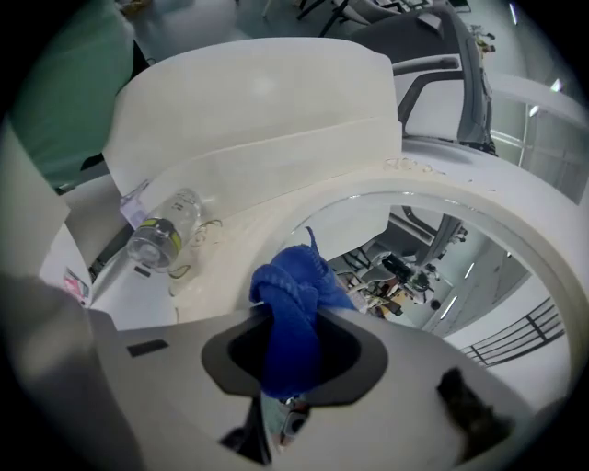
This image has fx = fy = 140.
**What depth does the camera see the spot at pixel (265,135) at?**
26.3 cm

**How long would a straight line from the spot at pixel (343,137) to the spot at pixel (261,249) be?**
34.1 cm

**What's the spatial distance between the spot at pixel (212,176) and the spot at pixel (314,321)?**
30.1 cm

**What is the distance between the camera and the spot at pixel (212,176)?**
24.3 cm

